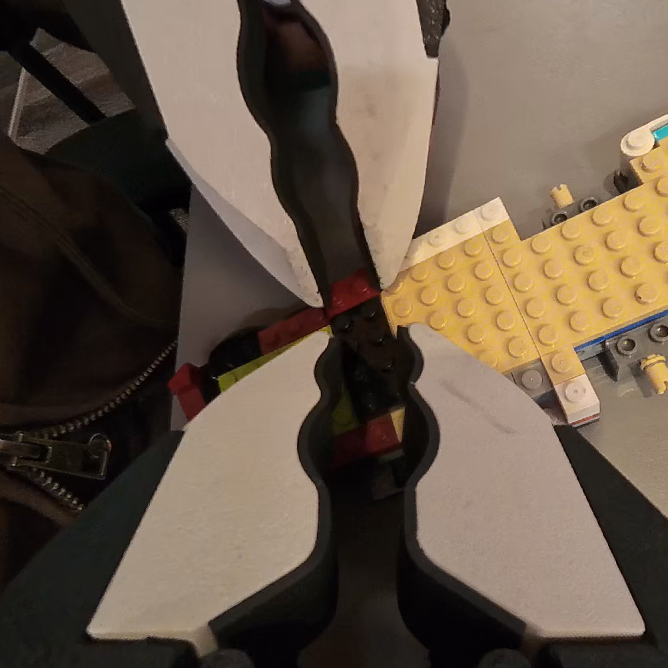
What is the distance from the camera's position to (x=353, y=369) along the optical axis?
14.3cm

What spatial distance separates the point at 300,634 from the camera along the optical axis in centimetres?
7.2

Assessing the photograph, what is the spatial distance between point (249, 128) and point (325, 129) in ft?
0.301

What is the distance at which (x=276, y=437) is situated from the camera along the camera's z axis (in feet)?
0.307

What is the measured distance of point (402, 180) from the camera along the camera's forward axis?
0.443 ft

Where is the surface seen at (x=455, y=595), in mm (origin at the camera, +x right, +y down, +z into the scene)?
(16, 33, 64)

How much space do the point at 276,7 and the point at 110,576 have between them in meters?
0.154

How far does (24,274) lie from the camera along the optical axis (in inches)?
7.20

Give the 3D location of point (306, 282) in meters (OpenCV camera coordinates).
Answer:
(-0.006, -0.013, 0.143)

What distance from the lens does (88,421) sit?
0.178 metres

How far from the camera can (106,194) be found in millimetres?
248

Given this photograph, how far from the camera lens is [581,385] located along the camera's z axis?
0.122 metres

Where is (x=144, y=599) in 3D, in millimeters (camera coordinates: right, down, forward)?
(-23, 34, 67)

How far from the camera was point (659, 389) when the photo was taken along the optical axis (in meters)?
0.125

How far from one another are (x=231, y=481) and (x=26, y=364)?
118 mm
